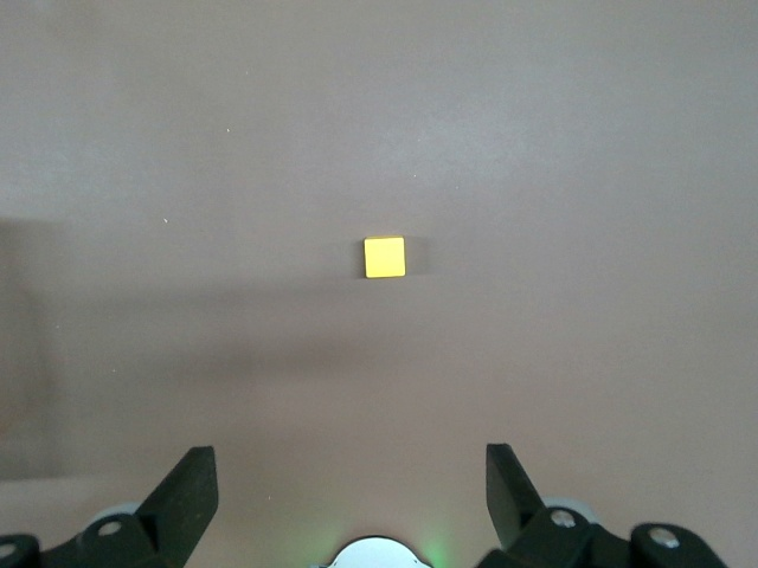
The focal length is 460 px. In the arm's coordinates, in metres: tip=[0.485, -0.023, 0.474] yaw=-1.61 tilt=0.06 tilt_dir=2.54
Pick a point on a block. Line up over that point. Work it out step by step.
Block: pixel (385, 256)
Going straight down, the gripper lands at: (381, 274)
Offset right in the picture ≈ 0.005 m
Offset up in the picture ≈ 0.024 m
Picture right, in the arm's axes = (cos(yaw), sin(yaw)) = (cos(-1.61), sin(-1.61)) = (-0.039, -0.999)
Picture up, in the arm's axes = (-sin(yaw), cos(yaw)) = (0.999, -0.039)
Move = offset right * picture right + offset up * picture up = 0.005 * (-0.039, -0.999) + 0.024 * (0.999, -0.039) = (0.024, -0.006) m
Target = tip + move = (0.485, -0.023) + (0.024, -0.006) = (0.509, -0.029) m
Length of the move = sqrt(0.024^2 + (-0.006)^2) = 0.025 m
Lined up before moving (within 0.02 m)? 0.025 >= 0.02, so no
